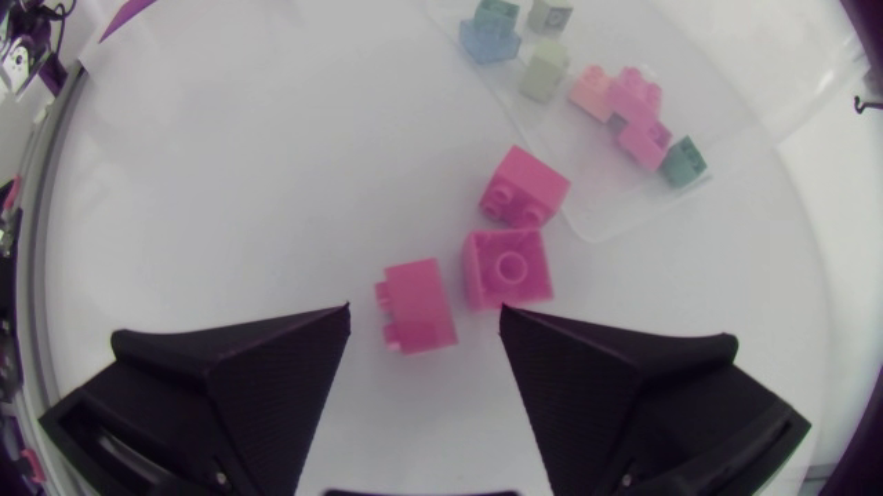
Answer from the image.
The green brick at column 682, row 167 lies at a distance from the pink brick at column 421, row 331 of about 19.5cm.
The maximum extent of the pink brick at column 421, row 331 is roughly 3.0cm.
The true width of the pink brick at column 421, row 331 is 2.0cm.
